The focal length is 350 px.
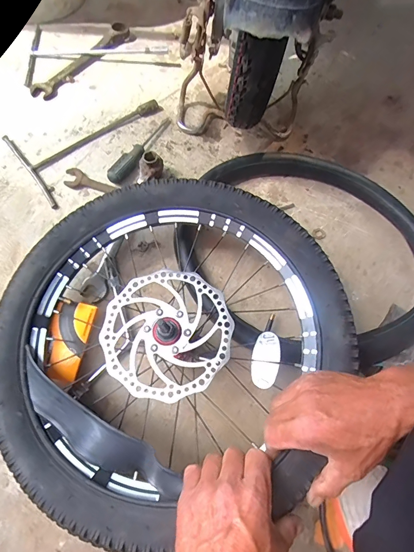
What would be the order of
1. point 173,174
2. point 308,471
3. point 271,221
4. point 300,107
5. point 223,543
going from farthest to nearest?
point 300,107 > point 173,174 > point 271,221 > point 308,471 > point 223,543

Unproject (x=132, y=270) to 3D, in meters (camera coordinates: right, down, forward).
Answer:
(-0.126, -0.009, 0.591)

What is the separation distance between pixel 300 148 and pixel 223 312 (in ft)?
1.572

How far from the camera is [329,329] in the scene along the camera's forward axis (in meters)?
0.419

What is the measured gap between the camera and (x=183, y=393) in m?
0.385

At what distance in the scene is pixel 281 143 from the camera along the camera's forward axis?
73.2 cm

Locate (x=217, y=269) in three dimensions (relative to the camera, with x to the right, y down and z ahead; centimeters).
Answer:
(1.8, -1.1, 58.4)

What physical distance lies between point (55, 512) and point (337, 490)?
0.930ft

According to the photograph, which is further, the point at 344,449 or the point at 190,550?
the point at 344,449

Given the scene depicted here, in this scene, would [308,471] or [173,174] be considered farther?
[173,174]

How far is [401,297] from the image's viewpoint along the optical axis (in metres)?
0.602

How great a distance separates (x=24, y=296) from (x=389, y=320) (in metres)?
0.542

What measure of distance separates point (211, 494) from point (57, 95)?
0.764 meters

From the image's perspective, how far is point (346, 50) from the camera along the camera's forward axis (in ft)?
2.926

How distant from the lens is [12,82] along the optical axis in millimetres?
717

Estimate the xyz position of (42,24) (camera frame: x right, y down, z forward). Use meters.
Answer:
(-0.380, -0.579, 0.810)

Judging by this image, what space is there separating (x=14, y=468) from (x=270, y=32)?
555 mm

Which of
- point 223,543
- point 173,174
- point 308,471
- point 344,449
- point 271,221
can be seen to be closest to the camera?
point 223,543

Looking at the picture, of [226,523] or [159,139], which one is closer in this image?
[226,523]

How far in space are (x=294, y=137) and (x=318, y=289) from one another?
1.431 feet

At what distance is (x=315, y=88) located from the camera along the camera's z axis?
32.36 inches

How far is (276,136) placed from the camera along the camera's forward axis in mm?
739

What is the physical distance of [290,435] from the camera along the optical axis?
0.331m
